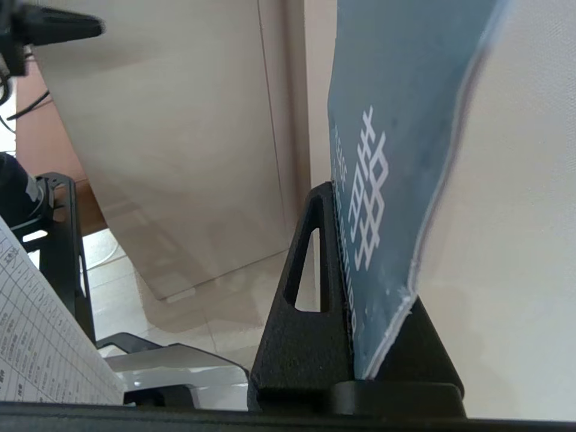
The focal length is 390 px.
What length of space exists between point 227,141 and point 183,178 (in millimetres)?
121

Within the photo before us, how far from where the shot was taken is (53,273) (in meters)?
0.485

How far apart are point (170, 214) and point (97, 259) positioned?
50.3 cm

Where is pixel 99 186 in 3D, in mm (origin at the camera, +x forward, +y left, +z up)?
(745, 358, 55)

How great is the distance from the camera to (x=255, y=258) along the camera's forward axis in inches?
43.64

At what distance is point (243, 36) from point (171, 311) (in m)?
0.753

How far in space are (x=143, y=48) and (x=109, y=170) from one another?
0.805ft

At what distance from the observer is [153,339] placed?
1.029m

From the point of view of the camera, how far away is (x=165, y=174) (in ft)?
2.557

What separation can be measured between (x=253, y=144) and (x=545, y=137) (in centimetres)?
60.5

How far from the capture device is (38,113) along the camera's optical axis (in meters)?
0.911

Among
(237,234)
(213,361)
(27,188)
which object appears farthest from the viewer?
(237,234)

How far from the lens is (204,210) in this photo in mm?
891

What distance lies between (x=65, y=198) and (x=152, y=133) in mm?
198

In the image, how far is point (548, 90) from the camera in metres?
0.242

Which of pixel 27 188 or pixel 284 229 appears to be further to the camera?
pixel 284 229

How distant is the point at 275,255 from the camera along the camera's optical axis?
3.701 ft

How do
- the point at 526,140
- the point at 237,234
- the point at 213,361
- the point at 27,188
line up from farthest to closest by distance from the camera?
the point at 237,234 > the point at 213,361 > the point at 27,188 > the point at 526,140

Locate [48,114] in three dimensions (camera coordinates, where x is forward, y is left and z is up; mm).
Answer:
(897, 549, 231)

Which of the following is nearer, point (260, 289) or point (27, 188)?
point (27, 188)

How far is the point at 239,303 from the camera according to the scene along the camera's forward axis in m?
1.061

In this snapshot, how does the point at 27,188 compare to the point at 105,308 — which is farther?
the point at 105,308

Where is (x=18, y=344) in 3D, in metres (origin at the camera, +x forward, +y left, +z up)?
(0.299, 0.206, -0.098)
